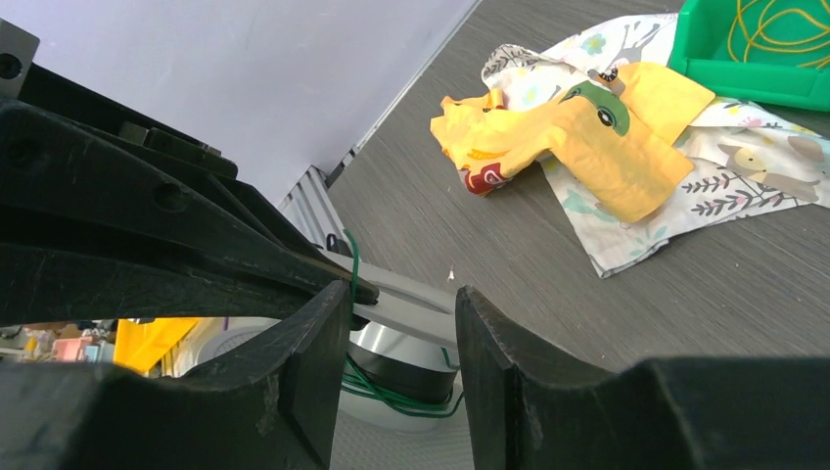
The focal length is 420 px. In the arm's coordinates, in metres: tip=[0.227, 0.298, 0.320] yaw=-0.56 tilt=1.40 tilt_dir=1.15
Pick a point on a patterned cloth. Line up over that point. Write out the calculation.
Patterned cloth: at (577, 137)
Spot straight below the gripper: (624, 390)
Error right in the image ≈ 0.030 m, ignoring height (the point only appears left of the landing spot because of the viewpoint)
Error up in the image ≈ 0.196 m
Image right, in the arm's axes = (cos(yaw), sin(yaw)) = (cos(-0.56), sin(-0.56)) = (0.847, -0.531)
Image up, in the arm's axes = (-sin(yaw), cos(yaw)) = (0.531, 0.847)
Move = error right * image right + error up * image up = 0.030 * (0.847, -0.531) + 0.196 * (0.531, 0.847) = (0.129, 0.150) m
New position = tip + move = (0.227, 0.298) + (0.129, 0.150) = (0.356, 0.448) m
Distance to move = sqrt(0.129^2 + 0.150^2) = 0.198 m
Lined up before the move (within 0.02 m)? 0.198 >= 0.02, so no
